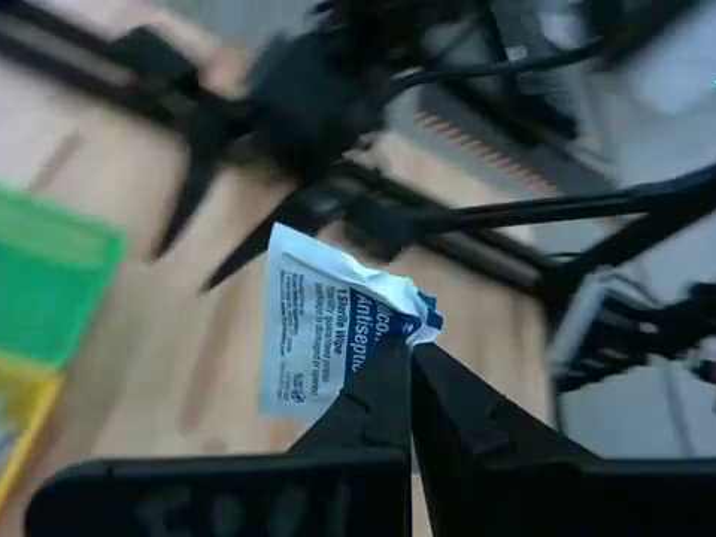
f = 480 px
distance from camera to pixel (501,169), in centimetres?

78.1 centimetres

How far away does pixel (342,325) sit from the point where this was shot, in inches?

4.6 inches

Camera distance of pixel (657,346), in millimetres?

722 millimetres

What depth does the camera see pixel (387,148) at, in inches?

26.1 inches

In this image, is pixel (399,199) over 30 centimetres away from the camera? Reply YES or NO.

YES

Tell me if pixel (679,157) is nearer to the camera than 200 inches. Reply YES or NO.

YES

